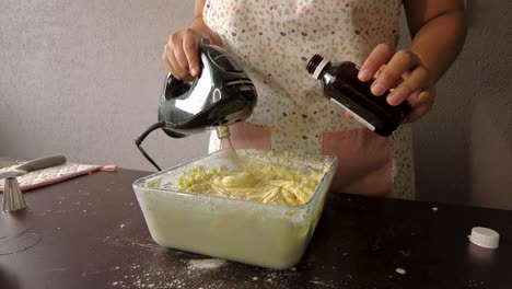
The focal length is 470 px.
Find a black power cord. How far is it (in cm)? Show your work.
Location: (144, 136)
Edge pixels: (148, 160), (151, 125)
Size in the image = √((151 − 148)² + (160 − 125)²) = 35 px
Actual size ≈ 5.6 cm
Distance = focal length × actual size ÷ size in the image = 470 × 5.6 ÷ 35 = 75.2 cm
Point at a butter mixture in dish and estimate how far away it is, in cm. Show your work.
Location: (255, 182)
Edge pixels: (179, 180), (317, 184)
Size in the image = √((317 − 179)² + (184 − 180)²) = 138 px
Actual size ≈ 18.7 cm
Distance = focal length × actual size ÷ size in the image = 470 × 18.7 ÷ 138 = 63.7 cm
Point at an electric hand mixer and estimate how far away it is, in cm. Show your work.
Location: (205, 99)
Edge pixels: (138, 147), (243, 70)
Size in the image = √((243 − 138)² + (147 − 70)²) = 130 px
Actual size ≈ 17.6 cm
Distance = focal length × actual size ÷ size in the image = 470 × 17.6 ÷ 130 = 63.6 cm
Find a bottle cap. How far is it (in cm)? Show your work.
Location: (485, 238)
Edge pixels: (470, 234), (499, 241)
Size in the image = √((499 − 470)² + (241 − 234)²) = 30 px
Actual size ≈ 3.6 cm
Distance = focal length × actual size ÷ size in the image = 470 × 3.6 ÷ 30 = 56.4 cm
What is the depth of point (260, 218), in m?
0.518
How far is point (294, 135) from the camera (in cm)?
79.2
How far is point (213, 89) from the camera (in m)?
0.611
